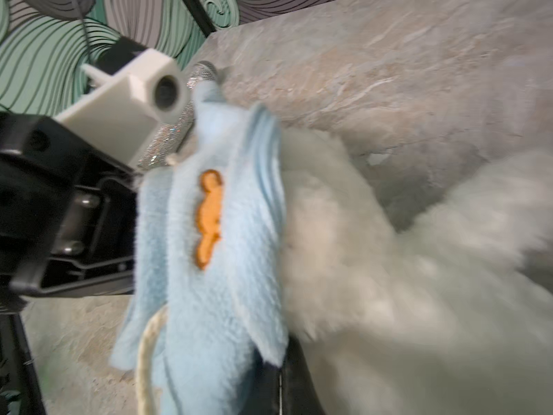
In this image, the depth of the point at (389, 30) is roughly 31.6cm.
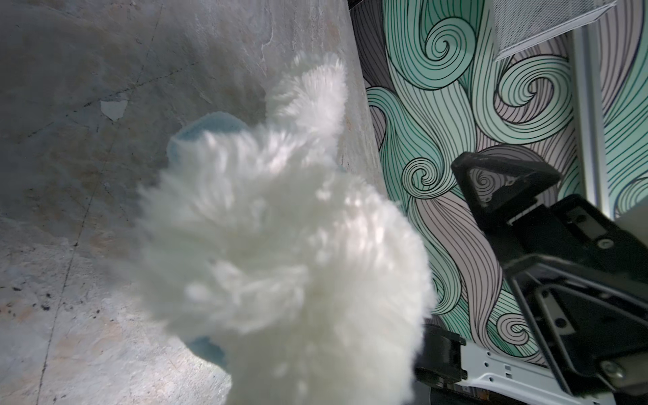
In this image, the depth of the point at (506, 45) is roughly 45.4cm.
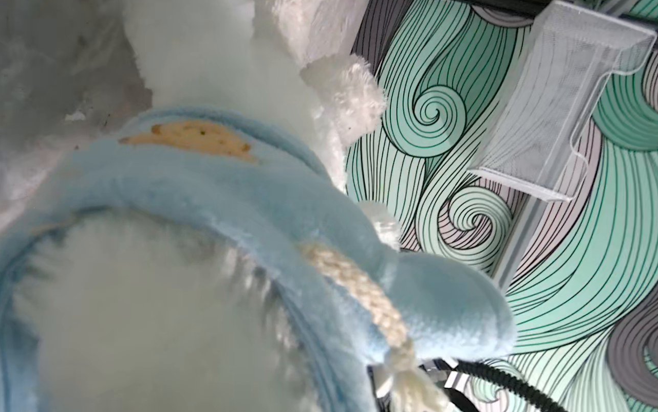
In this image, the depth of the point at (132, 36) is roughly 14.8cm.
